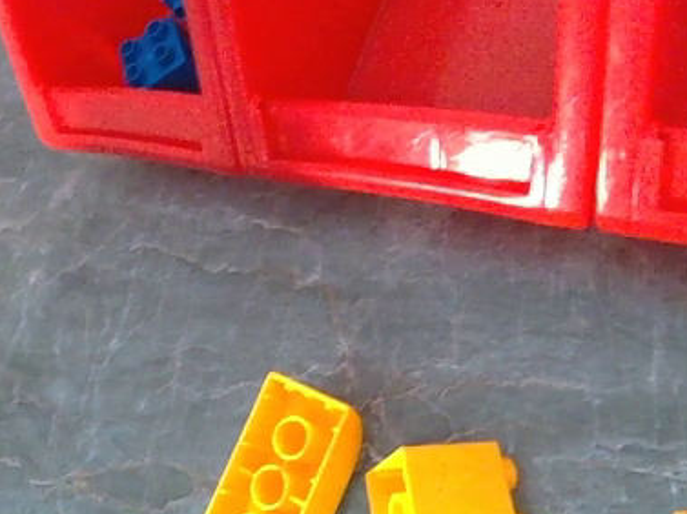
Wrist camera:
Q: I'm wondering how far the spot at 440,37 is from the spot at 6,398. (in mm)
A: 240 mm
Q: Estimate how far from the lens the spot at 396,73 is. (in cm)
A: 27.3 cm
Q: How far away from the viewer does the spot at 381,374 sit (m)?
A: 0.233 m
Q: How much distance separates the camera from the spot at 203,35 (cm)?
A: 22.9 cm
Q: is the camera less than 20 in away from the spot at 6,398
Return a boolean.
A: true
